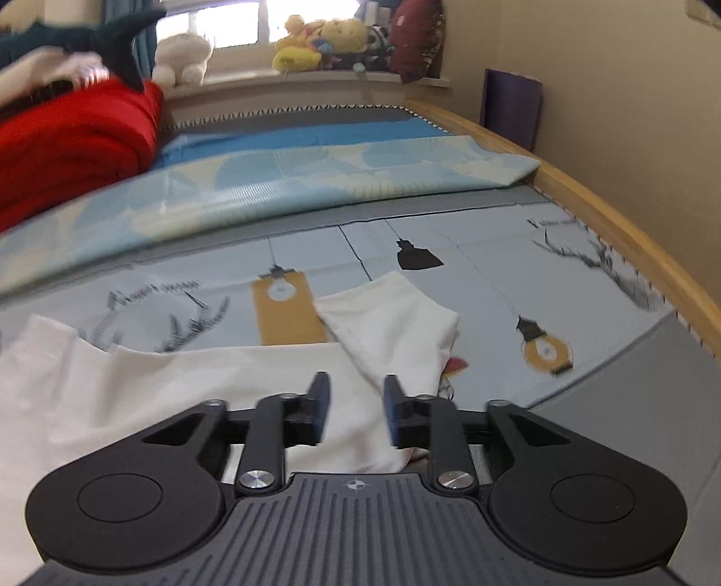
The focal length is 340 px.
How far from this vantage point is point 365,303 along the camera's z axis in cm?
33.9

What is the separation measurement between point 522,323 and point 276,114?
987 mm

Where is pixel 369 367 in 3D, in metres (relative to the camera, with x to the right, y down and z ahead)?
(0.010, 0.054, 0.282)

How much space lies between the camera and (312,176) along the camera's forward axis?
1.840ft

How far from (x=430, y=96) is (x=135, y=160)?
1032 millimetres

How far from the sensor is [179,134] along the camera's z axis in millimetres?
821

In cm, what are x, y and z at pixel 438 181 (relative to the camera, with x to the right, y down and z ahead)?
(14.1, -21.2, 55.3)

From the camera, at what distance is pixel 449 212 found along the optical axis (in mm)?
494

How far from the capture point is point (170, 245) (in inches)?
16.09

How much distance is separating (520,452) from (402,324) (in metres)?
0.259

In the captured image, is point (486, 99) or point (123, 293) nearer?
point (123, 293)

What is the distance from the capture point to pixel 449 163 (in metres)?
0.635

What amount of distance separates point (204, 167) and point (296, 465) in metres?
0.581

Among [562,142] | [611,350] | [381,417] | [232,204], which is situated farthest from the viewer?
[562,142]

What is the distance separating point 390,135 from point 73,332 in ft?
2.624

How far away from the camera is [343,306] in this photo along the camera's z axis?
335 mm

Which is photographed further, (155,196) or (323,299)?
(155,196)

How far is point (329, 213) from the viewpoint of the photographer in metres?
0.475

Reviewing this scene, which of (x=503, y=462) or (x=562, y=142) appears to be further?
(x=562, y=142)

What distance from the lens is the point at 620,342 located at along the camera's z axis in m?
0.306

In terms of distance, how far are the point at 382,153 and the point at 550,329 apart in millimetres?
517

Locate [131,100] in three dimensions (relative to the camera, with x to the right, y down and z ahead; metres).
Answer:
(-0.520, -0.467, 0.542)

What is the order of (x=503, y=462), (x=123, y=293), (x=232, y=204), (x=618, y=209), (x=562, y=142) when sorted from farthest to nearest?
(x=562, y=142), (x=618, y=209), (x=232, y=204), (x=123, y=293), (x=503, y=462)
